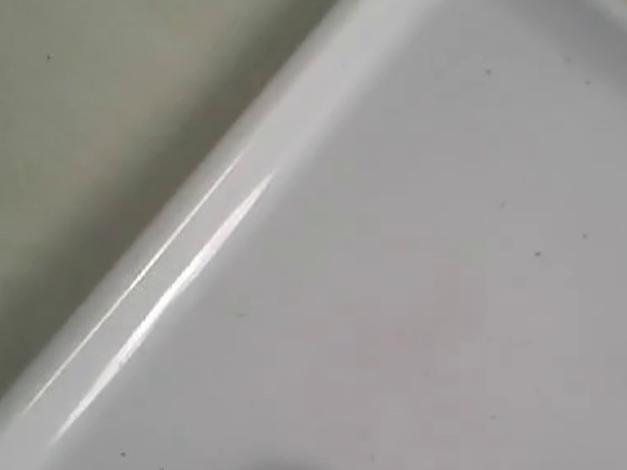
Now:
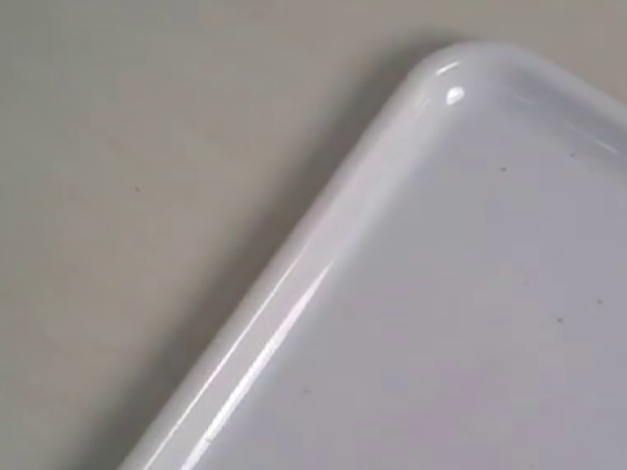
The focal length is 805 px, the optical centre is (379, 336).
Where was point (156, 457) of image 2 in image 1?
[54, 380]
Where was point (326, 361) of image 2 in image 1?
[266, 280]
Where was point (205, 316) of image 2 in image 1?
[123, 216]
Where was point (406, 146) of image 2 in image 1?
[377, 32]
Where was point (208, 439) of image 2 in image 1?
[120, 362]
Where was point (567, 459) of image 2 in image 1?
[534, 410]
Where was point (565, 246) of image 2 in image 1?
[552, 167]
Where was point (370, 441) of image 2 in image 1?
[312, 376]
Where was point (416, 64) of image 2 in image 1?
out of view
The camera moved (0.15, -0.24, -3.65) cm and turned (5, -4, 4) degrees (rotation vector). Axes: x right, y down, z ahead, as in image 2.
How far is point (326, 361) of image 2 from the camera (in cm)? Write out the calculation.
Same point in image 1: (266, 280)
Lens distortion: small
With the camera's turn undone = (266, 280) rotated by (-5, 4, -4) degrees = (322, 356)
Disparity in y = 356 − 361 = -5 px, too small to triangulate
Depth by eye ≈ 26.0 cm
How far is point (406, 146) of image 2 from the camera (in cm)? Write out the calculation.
Same point in image 1: (377, 32)
Lens distortion: small
With the camera's turn undone = (377, 32) rotated by (-5, 4, -4) degrees = (414, 108)
Disparity in y = 108 − 146 = -38 px
Pixels from centre = 108 − 336 = -228 px
Depth = (focal length × move down − pixels from centre × move ahead) ÷ disparity = (805 × (-0.24) − (-228) × (-3.65)) ÷ (-38) = (-193.2 − 832.2) ÷ (-38) = -1025.4 ÷ (-38) = 27.0 cm
